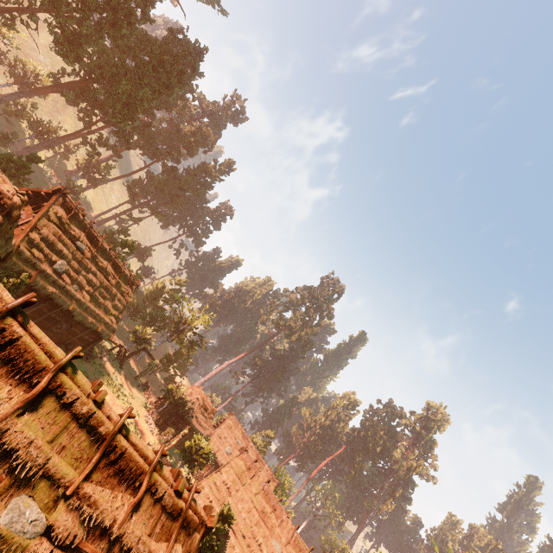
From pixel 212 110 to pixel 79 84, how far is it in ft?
118

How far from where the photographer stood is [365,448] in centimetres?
7250

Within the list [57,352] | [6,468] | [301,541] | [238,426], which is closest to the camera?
[6,468]

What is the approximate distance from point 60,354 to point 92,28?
41.7 meters

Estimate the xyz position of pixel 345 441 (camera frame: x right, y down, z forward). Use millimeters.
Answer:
(18943, 45631, 76250)

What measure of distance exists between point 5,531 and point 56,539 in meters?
1.19

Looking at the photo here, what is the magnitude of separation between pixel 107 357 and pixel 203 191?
4314 cm

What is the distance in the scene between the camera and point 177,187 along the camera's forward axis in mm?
60062

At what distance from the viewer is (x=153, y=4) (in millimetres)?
32781

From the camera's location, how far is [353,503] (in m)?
75.8

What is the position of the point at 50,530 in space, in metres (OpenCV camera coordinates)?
(-4.86, 5.48, 5.95)

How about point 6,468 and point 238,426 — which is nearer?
point 6,468

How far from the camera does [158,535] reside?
7.90 m

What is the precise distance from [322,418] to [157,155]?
7788 centimetres

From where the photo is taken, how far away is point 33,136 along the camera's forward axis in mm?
41750

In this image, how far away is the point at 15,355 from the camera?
612 cm

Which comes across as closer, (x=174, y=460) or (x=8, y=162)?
(x=8, y=162)

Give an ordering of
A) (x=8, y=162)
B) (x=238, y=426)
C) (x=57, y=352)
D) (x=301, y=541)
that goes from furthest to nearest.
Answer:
1. (x=238, y=426)
2. (x=8, y=162)
3. (x=301, y=541)
4. (x=57, y=352)

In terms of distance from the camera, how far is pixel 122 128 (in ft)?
143

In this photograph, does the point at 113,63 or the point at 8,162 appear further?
the point at 113,63

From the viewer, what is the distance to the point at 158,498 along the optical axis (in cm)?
816

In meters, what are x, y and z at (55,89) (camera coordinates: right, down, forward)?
(-27.75, -23.51, 34.75)

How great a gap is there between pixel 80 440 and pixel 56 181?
5788cm
